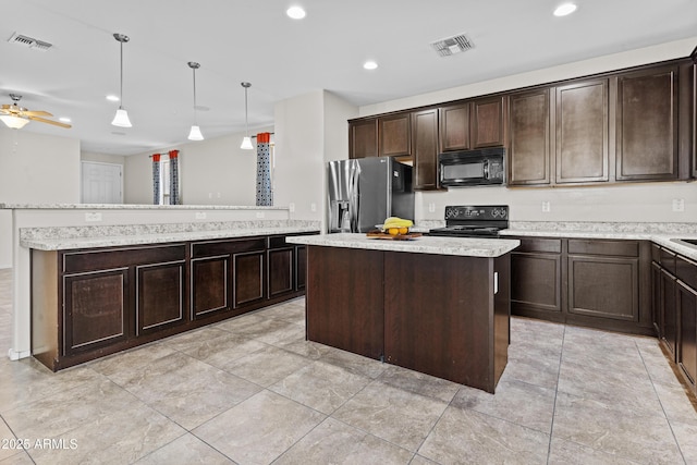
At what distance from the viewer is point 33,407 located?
1.93m

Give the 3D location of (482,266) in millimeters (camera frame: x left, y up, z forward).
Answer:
(-787, -197, 2041)

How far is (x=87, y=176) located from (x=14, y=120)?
15.3 ft

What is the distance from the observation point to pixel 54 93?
472 cm

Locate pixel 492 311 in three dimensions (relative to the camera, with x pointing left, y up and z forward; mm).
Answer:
(-833, -459, 2016)

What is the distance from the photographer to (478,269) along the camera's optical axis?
6.75ft

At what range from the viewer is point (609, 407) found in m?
1.91

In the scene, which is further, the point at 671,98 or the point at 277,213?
the point at 277,213

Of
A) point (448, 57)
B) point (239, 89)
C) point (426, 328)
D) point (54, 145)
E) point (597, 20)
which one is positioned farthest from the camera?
point (54, 145)

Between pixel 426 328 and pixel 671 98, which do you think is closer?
pixel 426 328

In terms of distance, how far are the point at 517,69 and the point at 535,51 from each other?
414 millimetres

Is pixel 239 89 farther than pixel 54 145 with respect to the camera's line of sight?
No

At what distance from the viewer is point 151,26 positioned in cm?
301

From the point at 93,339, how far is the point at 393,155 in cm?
373

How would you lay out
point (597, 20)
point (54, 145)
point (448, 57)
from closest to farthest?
point (597, 20) < point (448, 57) < point (54, 145)

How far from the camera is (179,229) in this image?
370 centimetres

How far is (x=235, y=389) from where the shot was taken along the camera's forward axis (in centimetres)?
214

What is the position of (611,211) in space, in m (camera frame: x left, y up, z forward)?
(-2.71, 0.21, 3.59)

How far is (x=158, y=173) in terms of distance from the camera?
8688mm

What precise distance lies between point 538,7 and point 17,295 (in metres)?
4.48

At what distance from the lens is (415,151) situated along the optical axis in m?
4.51

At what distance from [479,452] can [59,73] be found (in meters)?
5.46

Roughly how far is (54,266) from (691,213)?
17.3ft
